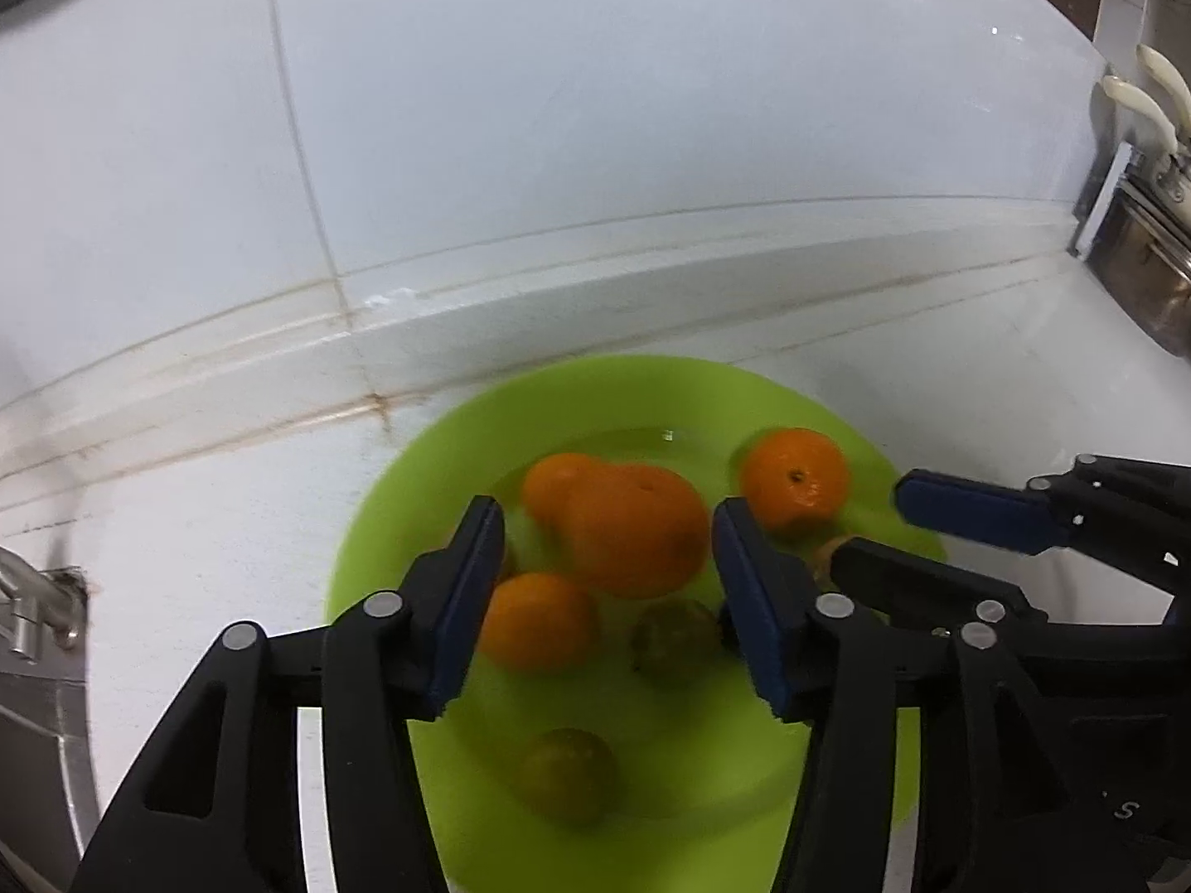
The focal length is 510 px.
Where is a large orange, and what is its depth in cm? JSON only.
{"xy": [631, 528], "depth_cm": 13.2}
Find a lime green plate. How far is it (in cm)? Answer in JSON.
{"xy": [872, 461], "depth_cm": 18.5}
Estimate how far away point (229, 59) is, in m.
0.11
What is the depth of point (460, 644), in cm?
7.9
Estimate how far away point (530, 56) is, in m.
0.15
